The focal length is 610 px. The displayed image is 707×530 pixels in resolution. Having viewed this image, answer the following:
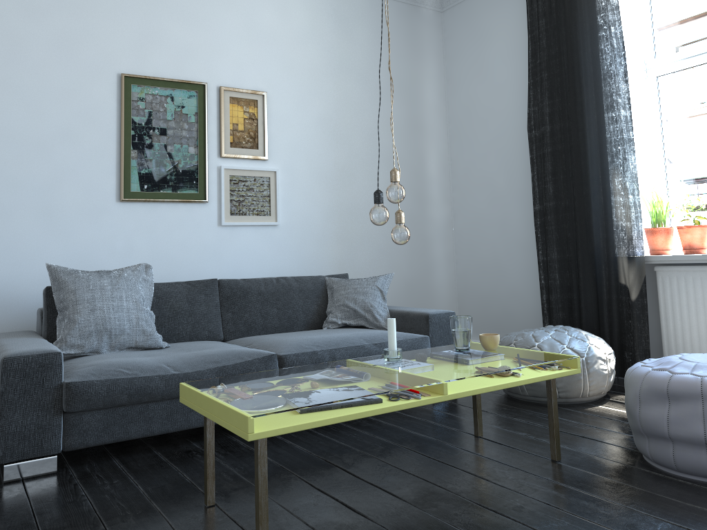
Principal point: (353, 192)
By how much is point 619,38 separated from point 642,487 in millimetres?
2729

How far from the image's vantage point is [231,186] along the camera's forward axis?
4.17 metres

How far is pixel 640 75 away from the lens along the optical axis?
14.1 feet

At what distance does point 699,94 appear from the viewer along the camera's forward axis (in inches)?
158

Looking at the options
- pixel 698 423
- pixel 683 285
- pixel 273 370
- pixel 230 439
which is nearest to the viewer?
pixel 698 423

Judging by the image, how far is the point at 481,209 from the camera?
496 cm

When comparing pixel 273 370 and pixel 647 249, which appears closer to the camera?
pixel 647 249

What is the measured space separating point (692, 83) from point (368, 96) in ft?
7.56

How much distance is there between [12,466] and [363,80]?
11.5ft

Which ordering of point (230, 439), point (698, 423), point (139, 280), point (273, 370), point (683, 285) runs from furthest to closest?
point (273, 370)
point (683, 285)
point (139, 280)
point (230, 439)
point (698, 423)

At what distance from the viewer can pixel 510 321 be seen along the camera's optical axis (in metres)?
4.67

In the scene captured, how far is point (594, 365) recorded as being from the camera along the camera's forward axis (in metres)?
3.22

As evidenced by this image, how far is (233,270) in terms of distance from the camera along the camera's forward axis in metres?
4.12

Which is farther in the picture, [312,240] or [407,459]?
[312,240]

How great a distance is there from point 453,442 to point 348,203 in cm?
231

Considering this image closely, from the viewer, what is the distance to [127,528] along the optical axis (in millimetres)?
1895

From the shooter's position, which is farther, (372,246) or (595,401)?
(372,246)

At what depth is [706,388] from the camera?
2115mm

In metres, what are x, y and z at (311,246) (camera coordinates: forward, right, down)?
(4.47, -0.31, 0.40)

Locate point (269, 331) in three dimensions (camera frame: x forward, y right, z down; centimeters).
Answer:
(373, -51, 85)

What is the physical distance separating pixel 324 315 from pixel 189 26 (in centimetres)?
215

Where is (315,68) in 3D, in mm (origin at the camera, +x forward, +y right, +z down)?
(4657, -288, -950)

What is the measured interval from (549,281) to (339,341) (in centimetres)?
170
